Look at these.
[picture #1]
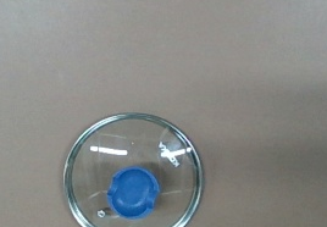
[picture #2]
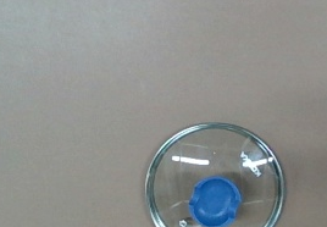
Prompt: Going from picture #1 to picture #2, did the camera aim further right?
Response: no

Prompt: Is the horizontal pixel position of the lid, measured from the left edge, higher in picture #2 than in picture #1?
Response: yes

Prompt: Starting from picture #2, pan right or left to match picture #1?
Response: right

